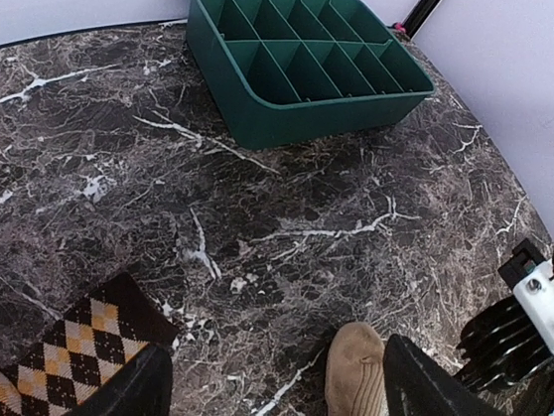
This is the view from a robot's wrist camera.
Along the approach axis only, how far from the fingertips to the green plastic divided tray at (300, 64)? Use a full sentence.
To be level with the green plastic divided tray at (300, 64), the gripper must still advance 376 millimetres.
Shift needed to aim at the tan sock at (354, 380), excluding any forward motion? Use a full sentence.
The alignment correction needed for the tan sock at (354, 380) in the end effector's frame is 72 millimetres right and 184 millimetres down.
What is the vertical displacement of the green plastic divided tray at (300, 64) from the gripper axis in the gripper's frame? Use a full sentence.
In the gripper's frame, the green plastic divided tray at (300, 64) sits relative to its pointing line, up or down, at 50 millimetres up.
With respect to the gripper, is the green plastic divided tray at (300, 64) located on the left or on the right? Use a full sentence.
Compared with the jaws, the green plastic divided tray at (300, 64) is off to the right.
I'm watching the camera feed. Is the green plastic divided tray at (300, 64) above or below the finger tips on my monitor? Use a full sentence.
In the picture, the green plastic divided tray at (300, 64) is above the finger tips.
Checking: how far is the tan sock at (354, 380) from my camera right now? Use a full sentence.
The tan sock at (354, 380) sits 260 millimetres from the camera.
